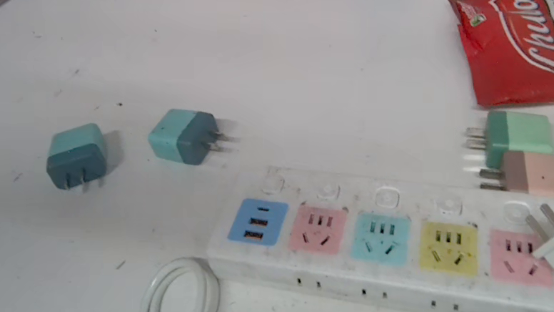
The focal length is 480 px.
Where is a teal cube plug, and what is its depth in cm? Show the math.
Location: (76, 160)
Endpoints: (67, 130), (84, 183)
Apparent size = √((84 − 67)² + (183 − 130)²) = 56 px
Actual size ≈ 4.7 cm
Distance from the camera = focal length × actual size / apparent size = 480 × 4.7 / 56 = 40.3 cm
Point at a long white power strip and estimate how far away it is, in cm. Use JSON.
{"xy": [414, 247], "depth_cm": 30.1}
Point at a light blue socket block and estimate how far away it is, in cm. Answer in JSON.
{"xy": [257, 225], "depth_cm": 32.6}
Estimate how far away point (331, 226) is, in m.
0.318
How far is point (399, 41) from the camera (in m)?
0.525
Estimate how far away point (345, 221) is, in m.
0.321
